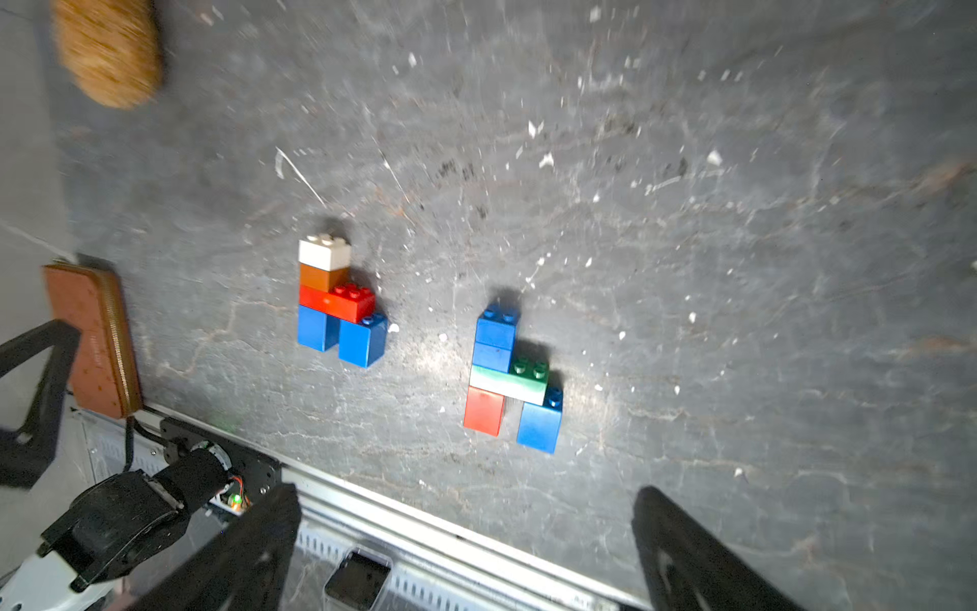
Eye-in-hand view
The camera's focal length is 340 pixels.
is the blue lego brick at (361, 336) more than 0.06 m across
Reply YES or NO.

NO

Which direction, right or left, gets the blue lego brick at (361, 336) over to the long green brick at (520, 385)?

Right

